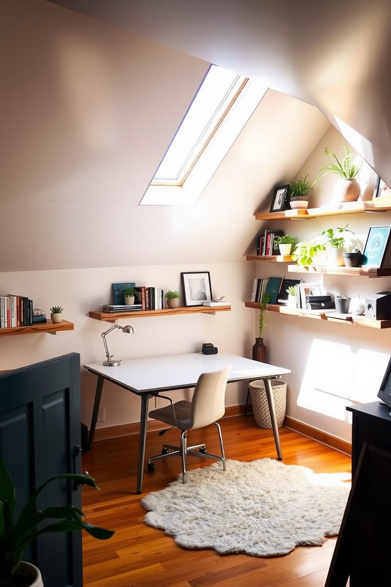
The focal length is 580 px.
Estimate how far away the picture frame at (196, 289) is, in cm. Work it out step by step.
Endpoints: (195, 272), (195, 306)
Real size ≈ 31.1 cm
Apparent size = 306 - 272 = 34 px
Depth = focal length * real size / apparent size = 580 * 31.1 / 34 = 530.5 cm
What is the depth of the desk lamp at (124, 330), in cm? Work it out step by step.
Endpoints: (121, 325), (104, 366)
Real size ≈ 35.0 cm
Apparent size = sqrt((121 - 104)^2 + (366 - 325)^2) = 44 px
Depth = focal length * real size / apparent size = 580 * 35.0 / 44 = 461.4 cm
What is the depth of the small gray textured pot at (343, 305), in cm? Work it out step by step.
Endpoints: (342, 296), (342, 314)
Real size ≈ 13.0 cm
Apparent size = 314 - 296 = 18 px
Depth = focal length * real size / apparent size = 580 * 13.0 / 18 = 418.9 cm
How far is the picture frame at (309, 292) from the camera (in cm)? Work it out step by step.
Endpoints: (306, 282), (306, 309)
Real size ≈ 21.2 cm
Apparent size = 309 - 282 = 27 px
Depth = focal length * real size / apparent size = 580 * 21.2 / 27 = 455.4 cm
